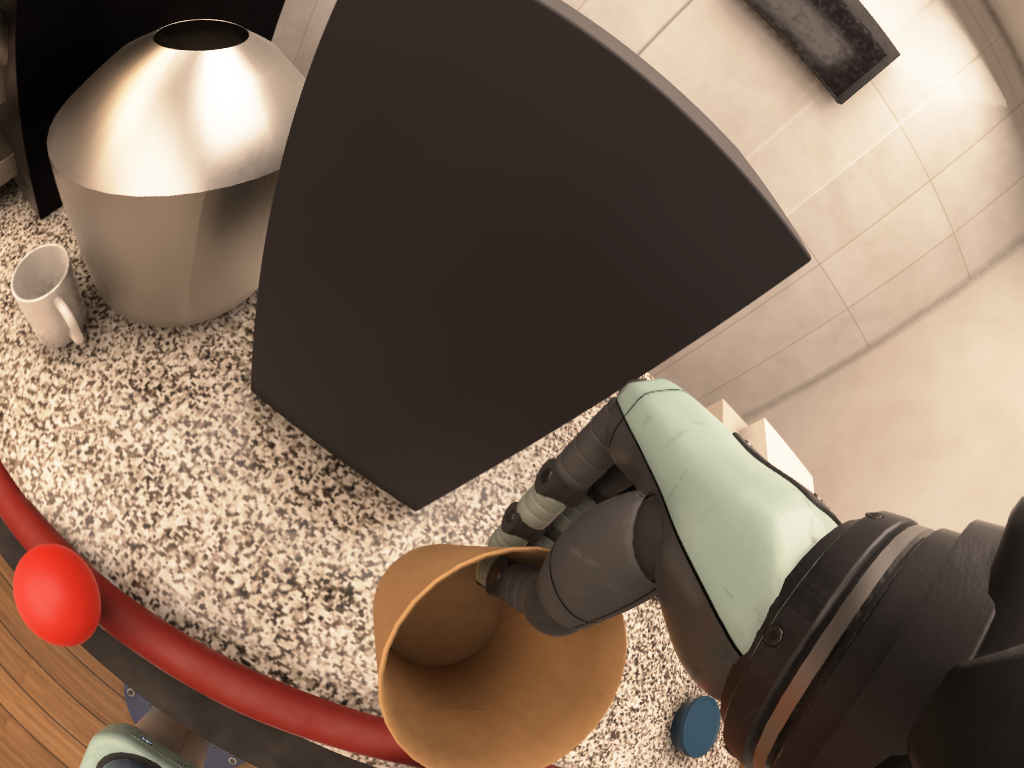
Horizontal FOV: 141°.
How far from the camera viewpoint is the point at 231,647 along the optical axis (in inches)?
11.01

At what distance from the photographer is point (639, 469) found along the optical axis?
0.346 feet

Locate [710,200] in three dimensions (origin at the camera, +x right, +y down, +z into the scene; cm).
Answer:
(8.0, -7.4, 14.3)

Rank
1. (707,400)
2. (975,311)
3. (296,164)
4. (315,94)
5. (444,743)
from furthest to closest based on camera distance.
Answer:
(707,400) > (975,311) > (296,164) > (315,94) > (444,743)

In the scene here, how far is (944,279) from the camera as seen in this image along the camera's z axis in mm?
1189

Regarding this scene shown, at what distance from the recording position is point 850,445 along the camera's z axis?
4.783 feet

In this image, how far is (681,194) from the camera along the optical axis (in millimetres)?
146

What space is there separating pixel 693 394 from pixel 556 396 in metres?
2.27

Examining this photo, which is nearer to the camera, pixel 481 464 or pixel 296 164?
pixel 296 164

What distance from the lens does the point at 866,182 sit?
1152mm

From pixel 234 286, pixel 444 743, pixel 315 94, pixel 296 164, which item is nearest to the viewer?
pixel 444 743

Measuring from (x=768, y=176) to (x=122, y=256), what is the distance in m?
1.94

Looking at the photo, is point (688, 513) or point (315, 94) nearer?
point (688, 513)

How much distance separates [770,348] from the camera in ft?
6.17

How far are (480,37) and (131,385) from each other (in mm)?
474

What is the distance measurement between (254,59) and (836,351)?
7.983ft

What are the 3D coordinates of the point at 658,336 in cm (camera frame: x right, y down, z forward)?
(7.2, -2.3, 19.7)

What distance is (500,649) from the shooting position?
0.18m

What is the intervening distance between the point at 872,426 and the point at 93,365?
7.819 ft

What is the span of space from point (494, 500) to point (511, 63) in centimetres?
48.5

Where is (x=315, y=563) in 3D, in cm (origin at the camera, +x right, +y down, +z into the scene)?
(-20.3, 18.6, 37.1)

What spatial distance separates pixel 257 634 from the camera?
30.1cm

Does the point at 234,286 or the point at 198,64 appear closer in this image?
the point at 198,64
